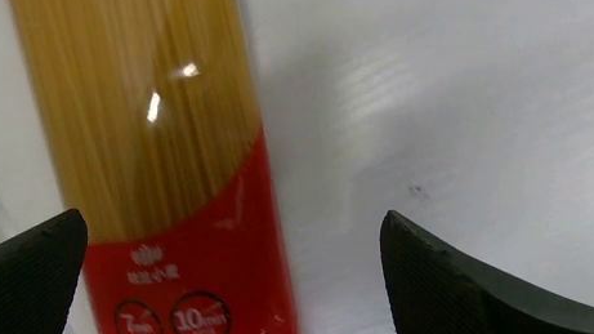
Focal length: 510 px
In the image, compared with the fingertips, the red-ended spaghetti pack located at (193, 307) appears lower.
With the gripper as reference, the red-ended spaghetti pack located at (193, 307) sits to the left.
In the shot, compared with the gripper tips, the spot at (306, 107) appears higher.
